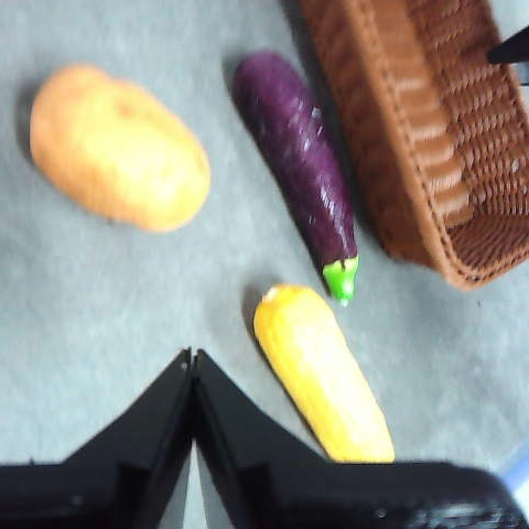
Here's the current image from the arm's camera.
Coming at the purple eggplant from the side nearest the gripper: is that from the left or right in the image?
=> left
If someone slid the purple eggplant farther out on the gripper's same side, would it move left or right as seen by the camera?
=> right
To centre the woven basket at pixel (440, 137) in view, should the wrist camera pan left or right?
=> right
